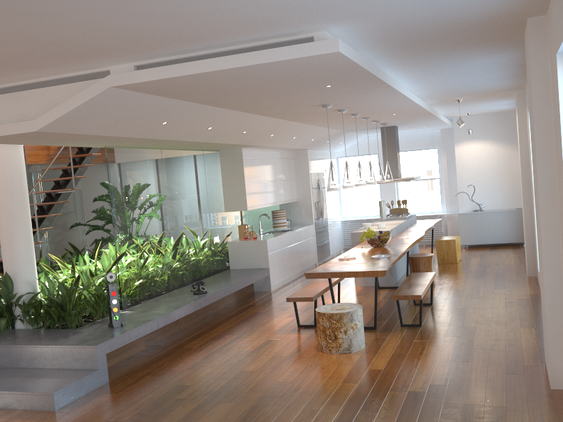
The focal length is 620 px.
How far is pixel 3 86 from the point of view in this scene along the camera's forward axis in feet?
17.2

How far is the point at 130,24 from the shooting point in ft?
12.1

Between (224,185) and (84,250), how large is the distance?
8.67 feet

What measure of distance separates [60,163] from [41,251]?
171cm

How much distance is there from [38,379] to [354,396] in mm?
2773

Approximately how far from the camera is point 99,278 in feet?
23.9

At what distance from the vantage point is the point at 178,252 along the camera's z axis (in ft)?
27.5

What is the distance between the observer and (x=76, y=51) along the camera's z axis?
4264 millimetres

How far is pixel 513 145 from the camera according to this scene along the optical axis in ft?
41.1

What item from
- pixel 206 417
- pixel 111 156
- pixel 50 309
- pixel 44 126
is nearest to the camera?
pixel 206 417

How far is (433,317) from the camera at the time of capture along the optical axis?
23.1 feet

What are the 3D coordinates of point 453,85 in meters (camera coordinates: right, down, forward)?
(2.14, -1.57, 7.69)

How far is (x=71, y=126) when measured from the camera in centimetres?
522

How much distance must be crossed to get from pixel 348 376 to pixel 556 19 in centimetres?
318

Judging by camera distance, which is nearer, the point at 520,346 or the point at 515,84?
the point at 520,346

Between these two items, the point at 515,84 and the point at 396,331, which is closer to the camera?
the point at 396,331

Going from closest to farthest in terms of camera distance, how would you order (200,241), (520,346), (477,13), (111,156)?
(477,13)
(520,346)
(111,156)
(200,241)

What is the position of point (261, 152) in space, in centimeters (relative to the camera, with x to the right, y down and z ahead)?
(-33, -99, 1040)

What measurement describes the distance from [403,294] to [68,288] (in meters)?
3.64

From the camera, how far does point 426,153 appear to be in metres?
13.8

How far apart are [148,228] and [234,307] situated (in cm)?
176

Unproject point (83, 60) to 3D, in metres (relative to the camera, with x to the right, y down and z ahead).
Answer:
(-1.46, -1.11, 4.59)

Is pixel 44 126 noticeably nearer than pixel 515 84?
Yes
